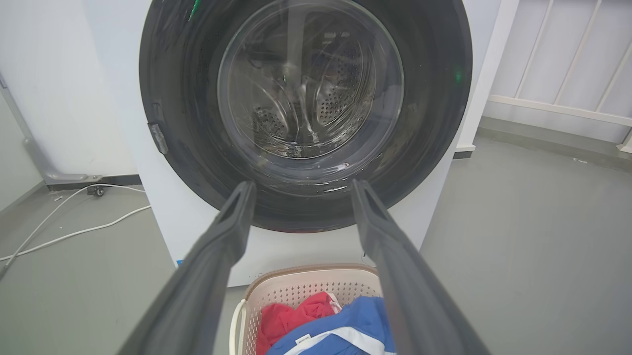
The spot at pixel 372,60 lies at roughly 39.0 cm from the camera.
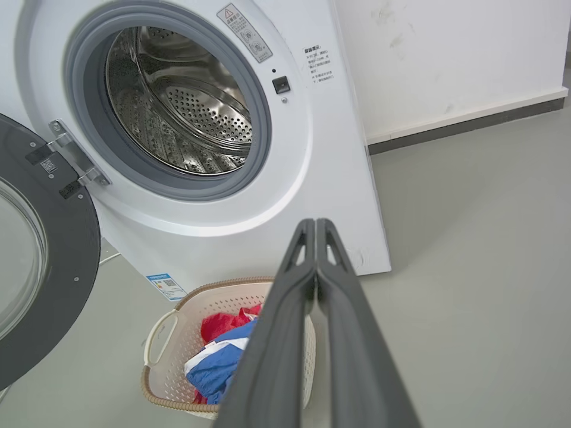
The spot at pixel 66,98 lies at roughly 51.6 cm from the camera.
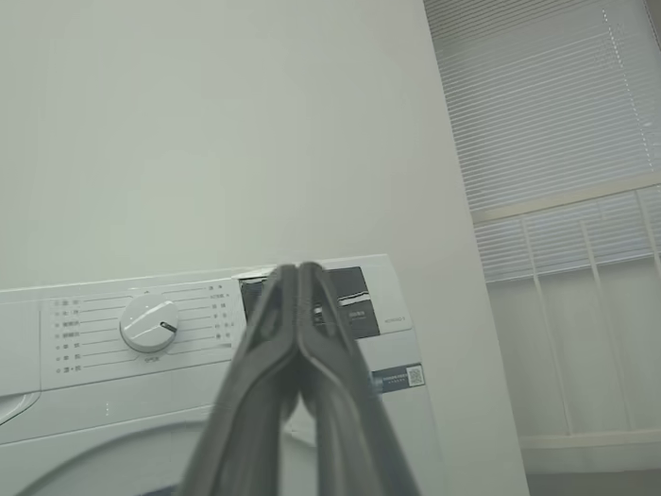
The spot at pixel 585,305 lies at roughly 182.3 cm from the camera.
